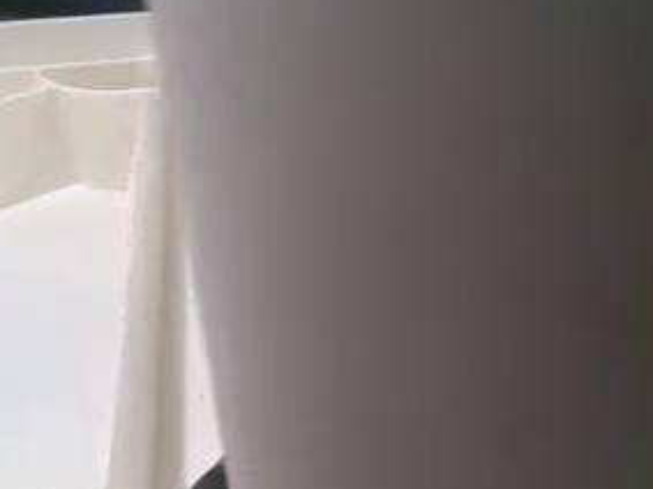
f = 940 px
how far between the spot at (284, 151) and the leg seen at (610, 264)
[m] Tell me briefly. I'd say 0.020 m.
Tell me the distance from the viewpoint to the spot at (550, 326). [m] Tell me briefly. 0.049 m, roughly.
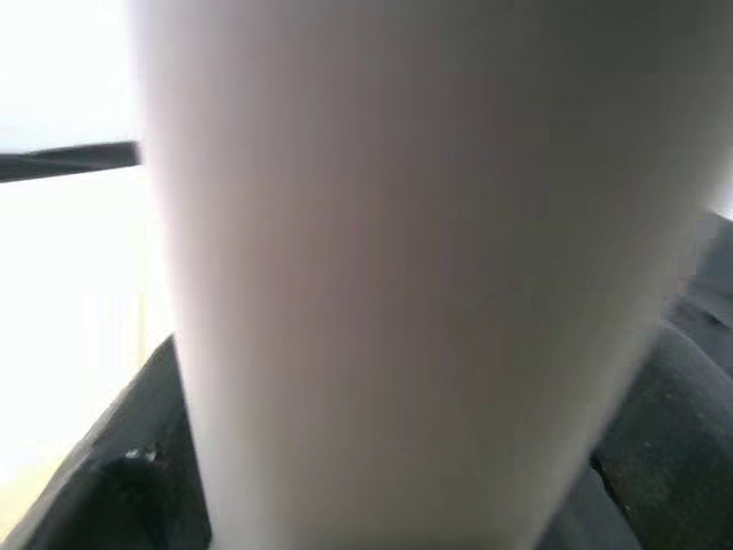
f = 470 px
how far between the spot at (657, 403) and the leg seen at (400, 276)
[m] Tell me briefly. I'd say 0.041 m.
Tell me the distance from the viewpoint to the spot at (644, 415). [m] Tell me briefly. 0.062 m, roughly.
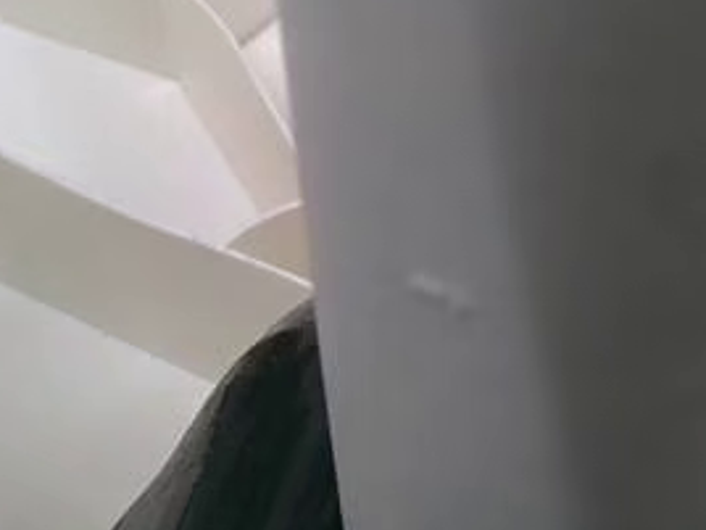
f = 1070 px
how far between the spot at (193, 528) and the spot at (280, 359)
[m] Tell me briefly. I'd say 0.012 m.
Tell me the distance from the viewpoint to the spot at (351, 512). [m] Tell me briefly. 0.062 m, roughly.
